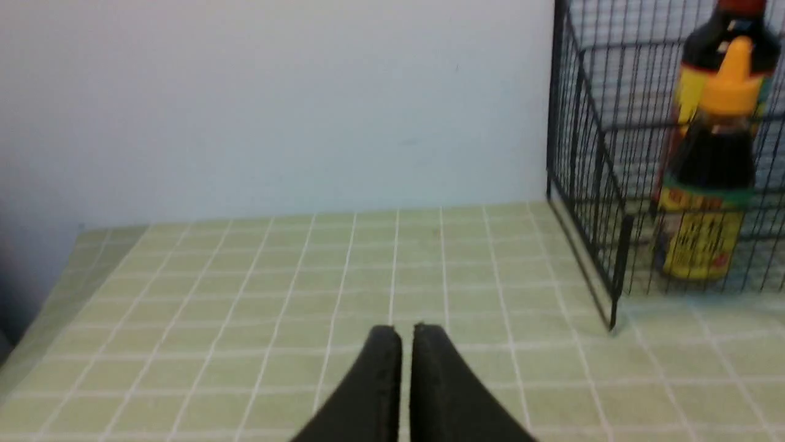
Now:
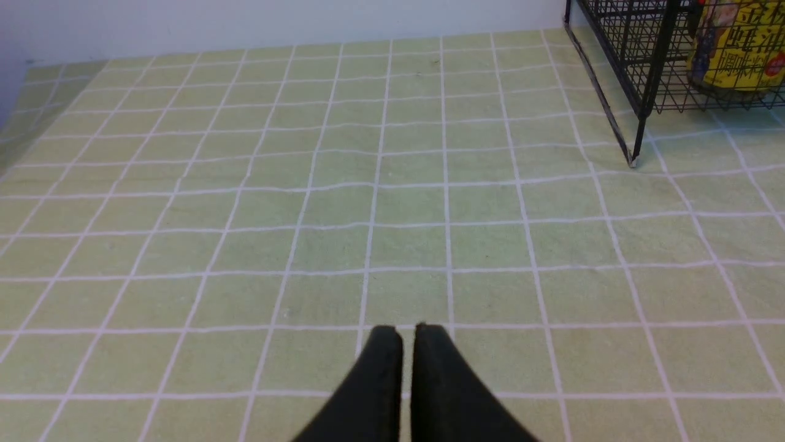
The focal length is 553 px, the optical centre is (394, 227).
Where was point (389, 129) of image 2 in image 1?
[398, 295]
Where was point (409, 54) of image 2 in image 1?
[414, 223]
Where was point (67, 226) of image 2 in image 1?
[114, 387]
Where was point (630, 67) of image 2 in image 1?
[601, 252]
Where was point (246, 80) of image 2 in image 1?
[272, 245]
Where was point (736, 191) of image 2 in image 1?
[701, 359]
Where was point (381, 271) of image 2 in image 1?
hidden
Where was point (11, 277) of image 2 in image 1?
[63, 436]
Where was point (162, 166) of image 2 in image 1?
[199, 328]
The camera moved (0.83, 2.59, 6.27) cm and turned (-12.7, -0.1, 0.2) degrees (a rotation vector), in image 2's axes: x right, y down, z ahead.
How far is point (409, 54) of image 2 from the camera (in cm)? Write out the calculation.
Match in image 1: (414, 223)
Lens distortion: small
Without the rotation = (414, 223) rotated by (12.7, 0.1, -0.2) degrees = (415, 98)
Disparity in y = 98 - 54 = 44 px
Pixels from centre = 98 - 227 = -129 px
Depth = (focal length * move down - pixels from centre * move ahead) / disparity = (553 * 2.59 - (-129) * 6.27) / 44 = (1432.27 - (-808.83)) / 44 = 2241.1 / 44 = 50.9 cm
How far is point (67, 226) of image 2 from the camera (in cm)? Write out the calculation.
Match in image 1: (114, 387)
Lens distortion: small
Without the rotation = (114, 387) rotated by (12.7, 0.1, -0.2) degrees = (126, 261)
Disparity in x = 126 - 67 = 59 px
Pixels from centre = 126 - 394 = -268 px
Depth = (focal length * move right - pixels from centre * move ahead) / disparity = (553 * 0.83 - (-268) * 6.27) / 59 = (458.99 - (-1680.36)) / 59 = 2139.35 / 59 = 36.3 cm
